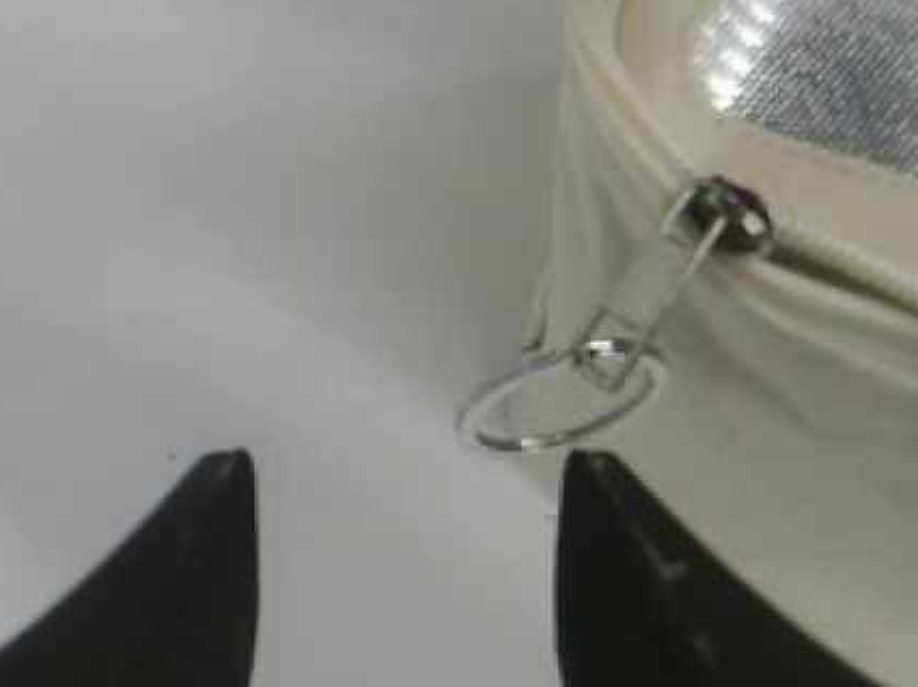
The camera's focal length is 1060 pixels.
> what's the forward distance to the zipper at [856, 263] from the fingertips along the tool axis
Use a full sentence.
Only counting the approach direction, the zipper at [856, 263] is forward of the fingertip plane by 2.0cm.
> Is the gripper currently to the right of the zipper at [856, 263], so that it must move left? Answer yes or no.
No.
> In the camera on the hand, the zipper at [856, 263] is how much up or down from the gripper center line? Use a full sentence.
To bring the jaws onto the zipper at [856, 263] vertically in the wrist view, the gripper should travel 2.7cm up.
